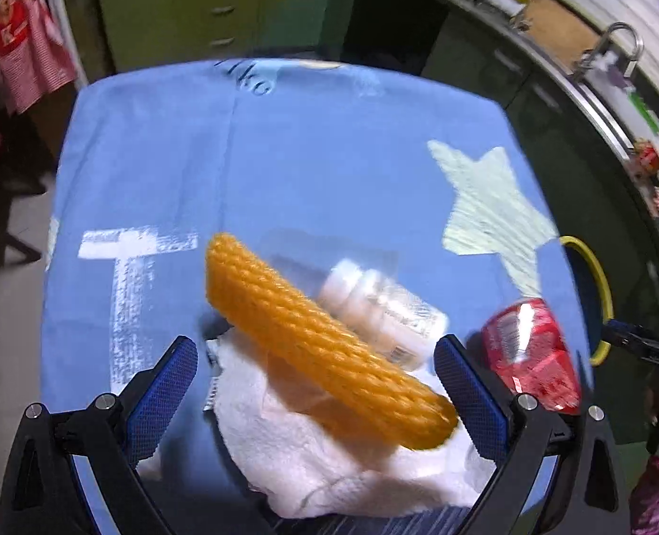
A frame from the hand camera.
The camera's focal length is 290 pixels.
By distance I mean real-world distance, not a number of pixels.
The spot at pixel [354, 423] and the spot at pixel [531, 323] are 15.2 cm apart.
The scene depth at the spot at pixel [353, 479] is 12.4 cm.
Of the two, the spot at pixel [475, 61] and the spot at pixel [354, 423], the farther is the spot at pixel [475, 61].
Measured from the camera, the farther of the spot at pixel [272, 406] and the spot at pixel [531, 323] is the spot at pixel [531, 323].
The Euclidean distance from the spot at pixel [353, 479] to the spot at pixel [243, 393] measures 7.4 cm.
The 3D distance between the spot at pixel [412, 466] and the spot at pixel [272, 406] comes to 8.7 cm.
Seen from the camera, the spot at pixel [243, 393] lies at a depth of 13.4 cm.
